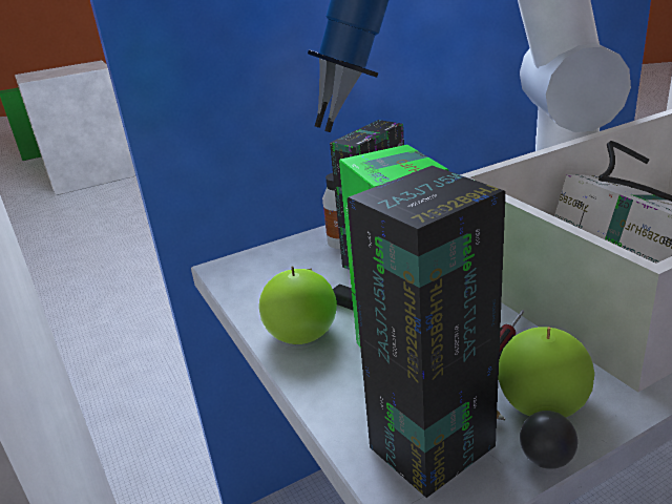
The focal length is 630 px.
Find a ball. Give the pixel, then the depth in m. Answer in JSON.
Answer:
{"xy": [548, 439], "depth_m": 0.458}

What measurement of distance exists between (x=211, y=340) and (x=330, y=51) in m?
0.537

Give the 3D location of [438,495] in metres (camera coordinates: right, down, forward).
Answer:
(0.076, 0.181, 0.470)

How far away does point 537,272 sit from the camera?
0.614 meters

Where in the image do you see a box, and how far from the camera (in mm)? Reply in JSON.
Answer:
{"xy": [429, 319], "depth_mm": 397}

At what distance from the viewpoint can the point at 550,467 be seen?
0.466 meters

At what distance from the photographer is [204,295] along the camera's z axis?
2.602 ft

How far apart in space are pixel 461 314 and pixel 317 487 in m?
1.000

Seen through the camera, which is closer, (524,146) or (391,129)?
(391,129)

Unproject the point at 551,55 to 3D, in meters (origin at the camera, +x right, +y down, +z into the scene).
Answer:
(0.270, -0.247, 0.784)

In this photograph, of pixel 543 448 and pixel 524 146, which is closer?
pixel 543 448

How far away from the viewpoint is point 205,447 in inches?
56.50

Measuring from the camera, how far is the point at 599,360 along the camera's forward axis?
573mm

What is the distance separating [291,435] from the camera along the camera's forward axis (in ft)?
4.151

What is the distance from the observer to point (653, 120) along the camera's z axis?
80.1 centimetres

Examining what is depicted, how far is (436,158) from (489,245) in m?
0.781

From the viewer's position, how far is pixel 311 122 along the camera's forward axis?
1018mm

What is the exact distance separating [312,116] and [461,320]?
663mm
